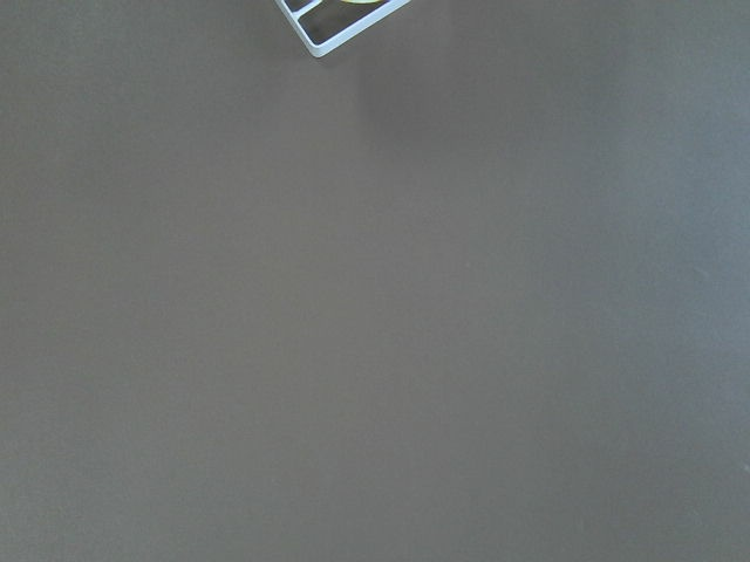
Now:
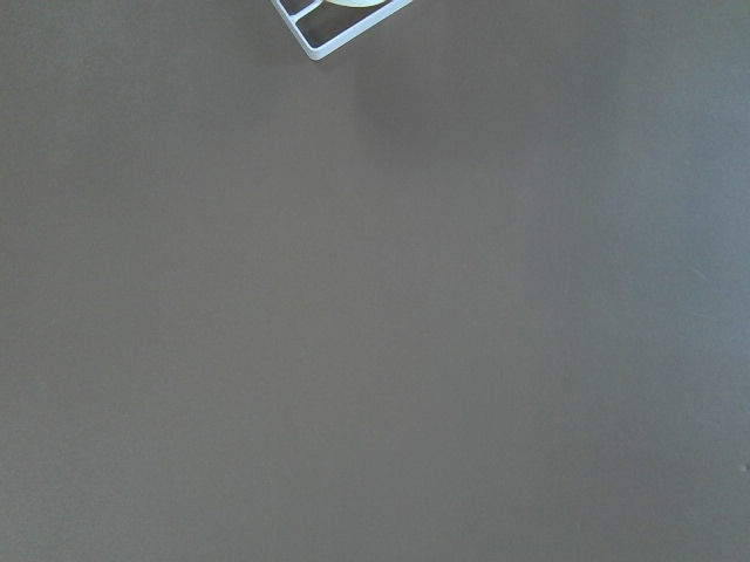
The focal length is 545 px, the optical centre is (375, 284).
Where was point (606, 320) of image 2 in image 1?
[609, 319]
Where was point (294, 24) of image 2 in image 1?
[296, 20]
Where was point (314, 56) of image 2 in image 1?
[316, 53]
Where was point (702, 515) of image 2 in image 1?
[705, 515]
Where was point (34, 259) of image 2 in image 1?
[35, 257]
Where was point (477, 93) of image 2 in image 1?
[480, 90]
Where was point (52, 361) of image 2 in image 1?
[52, 359]
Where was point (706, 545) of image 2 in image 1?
[709, 544]
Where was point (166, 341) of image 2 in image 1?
[168, 339]
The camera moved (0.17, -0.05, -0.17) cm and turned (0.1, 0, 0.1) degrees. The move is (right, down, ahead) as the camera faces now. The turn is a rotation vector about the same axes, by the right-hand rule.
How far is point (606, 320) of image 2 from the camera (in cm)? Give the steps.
In image 1: (609, 319)
Lens distortion: small
Without the rotation = (609, 319) rotated by (-0.1, 0, -0.1) degrees = (609, 320)
Shift in x = 609 - 606 = 3 px, too small to triangulate
Depth by eye: about 36.6 cm
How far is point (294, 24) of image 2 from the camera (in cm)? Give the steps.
In image 1: (296, 20)
Lens distortion: small
Without the rotation = (296, 20) rotated by (-0.1, 0, -0.1) degrees = (296, 21)
Shift in y = 21 - 24 = -3 px, too small to triangulate
Depth by eye: about 34.9 cm
